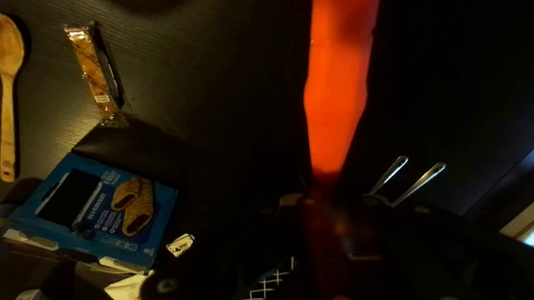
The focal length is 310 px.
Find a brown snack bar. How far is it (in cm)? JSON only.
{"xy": [92, 69], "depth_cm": 43.9}
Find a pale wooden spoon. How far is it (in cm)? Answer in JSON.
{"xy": [8, 91], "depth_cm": 47.0}
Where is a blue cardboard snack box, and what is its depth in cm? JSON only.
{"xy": [100, 213], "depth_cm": 48.6}
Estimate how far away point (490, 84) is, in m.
0.487
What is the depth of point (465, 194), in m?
0.615
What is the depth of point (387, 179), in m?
0.585
